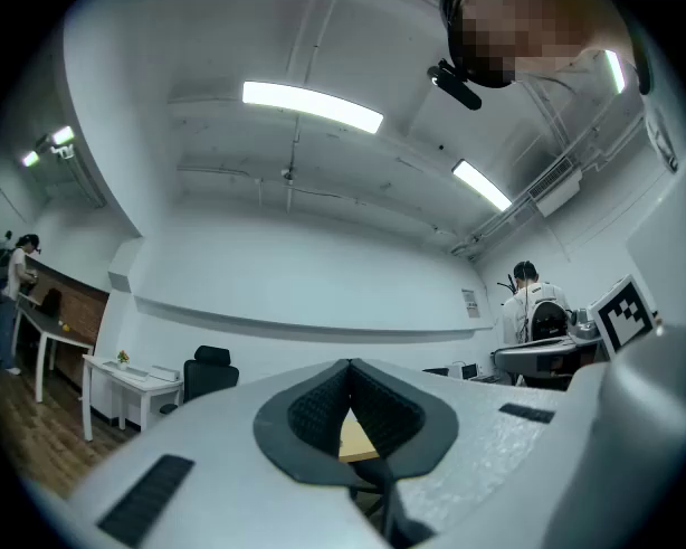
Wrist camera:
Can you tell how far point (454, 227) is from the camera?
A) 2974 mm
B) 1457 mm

A

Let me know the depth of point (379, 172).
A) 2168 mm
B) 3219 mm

A

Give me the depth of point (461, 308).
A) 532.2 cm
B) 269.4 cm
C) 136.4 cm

B

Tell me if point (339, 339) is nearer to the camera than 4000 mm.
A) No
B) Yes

B

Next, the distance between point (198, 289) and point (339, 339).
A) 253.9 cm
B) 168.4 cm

B

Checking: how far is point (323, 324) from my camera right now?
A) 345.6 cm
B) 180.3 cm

B

